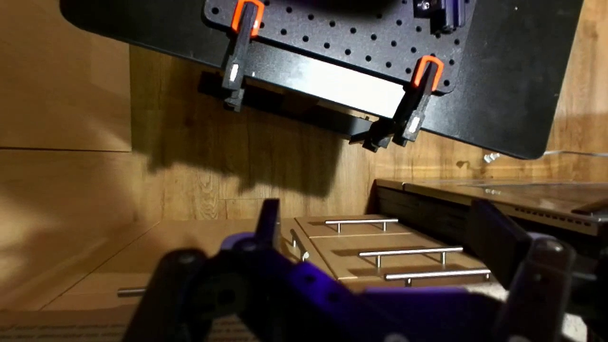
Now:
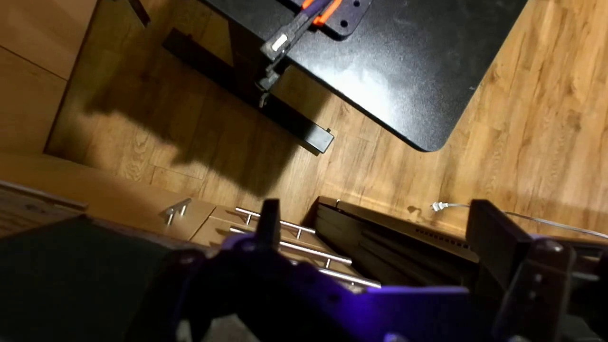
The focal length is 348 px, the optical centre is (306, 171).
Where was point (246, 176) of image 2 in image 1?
[306, 182]
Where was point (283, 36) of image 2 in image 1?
[416, 118]
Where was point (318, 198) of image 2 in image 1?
[375, 182]
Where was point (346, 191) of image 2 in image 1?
[398, 166]
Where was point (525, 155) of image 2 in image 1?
hidden
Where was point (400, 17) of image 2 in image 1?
[485, 56]
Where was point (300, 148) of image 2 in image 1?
[345, 141]
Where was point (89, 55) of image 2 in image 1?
[136, 120]
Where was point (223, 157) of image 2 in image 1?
[280, 172]
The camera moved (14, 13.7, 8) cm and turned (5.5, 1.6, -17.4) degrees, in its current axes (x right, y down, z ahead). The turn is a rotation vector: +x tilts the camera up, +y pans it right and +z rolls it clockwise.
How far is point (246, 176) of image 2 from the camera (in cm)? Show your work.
In image 1: (306, 182)
Lens distortion: small
Corrected for the turn = (306, 182) rotated by (-5.5, -1.6, 17.4) degrees = (288, 213)
Disparity in x = 288 - 246 = 42 px
Pixels from centre = 288 - 306 = -18 px
Depth = (focal length * move right - pixels from centre * move ahead) / disparity = (348 * 14 - (-18) * 8) / 42 = (4872 - (-144)) / 42 = 5016 / 42 = 119.4 cm
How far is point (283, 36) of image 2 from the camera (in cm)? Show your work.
In image 1: (416, 118)
Lens distortion: small
Corrected for the turn = (416, 118) rotated by (-5.5, -1.6, 17.4) degrees = (411, 185)
Disparity in y = 185 - 36 = 149 px
Pixels from centre = 185 - 171 = 14 px
Depth = (focal length * move down - pixels from centre * move ahead) / disparity = (348 * 13.7 - 14 * 8) / 149 = (4767.6 - 112) / 149 = 4655.6 / 149 = 31.2 cm
